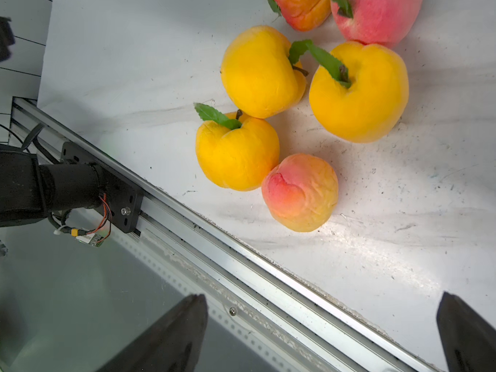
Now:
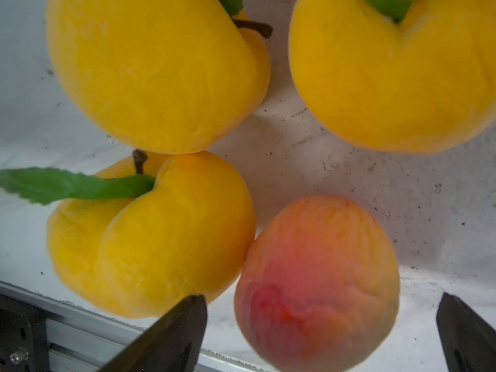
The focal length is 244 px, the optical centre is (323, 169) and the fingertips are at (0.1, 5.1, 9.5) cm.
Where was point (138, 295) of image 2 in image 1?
[227, 166]
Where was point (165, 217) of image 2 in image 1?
[245, 138]
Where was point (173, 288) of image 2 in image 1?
[240, 168]
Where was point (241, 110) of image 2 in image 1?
[286, 104]
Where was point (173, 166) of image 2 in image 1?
[251, 121]
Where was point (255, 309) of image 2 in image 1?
[271, 179]
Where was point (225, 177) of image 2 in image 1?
[271, 133]
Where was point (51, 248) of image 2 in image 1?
[198, 138]
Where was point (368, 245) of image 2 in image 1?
[324, 175]
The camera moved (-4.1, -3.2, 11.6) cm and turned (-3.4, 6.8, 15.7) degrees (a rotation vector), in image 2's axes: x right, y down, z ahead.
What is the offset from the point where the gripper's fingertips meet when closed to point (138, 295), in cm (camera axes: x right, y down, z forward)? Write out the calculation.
Match in image 1: (227, 166)
Lens distortion: small
Without the rotation = (227, 166) rotated by (3.4, -6.8, -15.7) degrees = (193, 183)
Shift in y = 183 - 295 = -112 px
Pixels from centre = 183 - 169 = 14 px
Depth = (focal length × move down - pixels from centre × move ahead) / shift = (244 × (-3.2) - 14 × 11.6) / (-112) = (-780.8 - 162.4) / (-112) = -943.2 / (-112) = 8.4 cm
Right of the camera ≈ -6.4 cm
Down from the camera ≈ 4.0 cm
Offset = (right, down, depth) - fingertips = (-6.4, 4.0, 8.4) - (0.1, 5.1, 9.5) = (-6.5, -1.1, -1.1) cm
Between the fingers? no
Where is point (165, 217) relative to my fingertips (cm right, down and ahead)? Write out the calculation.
Match in image 1: (245, 138)
Lens distortion: small, but non-square pixels can throw off triangulation
Depth by eye ≈ 9.1 cm
Right of the camera = (x - centre x) × depth / focal length = (165 - 323) × 9.1 / 244 = -5.9 cm
Down from the camera = (y - centre y) × depth / focal length = (217 - 169) × 9.1 / 244 = 1.8 cm
Offset = (right, down, depth) - fingertips = (-5.9, 1.8, 9.1) - (0.1, 5.1, 9.5) = (-6.0, -3.3, -0.4) cm
Between the fingers? no
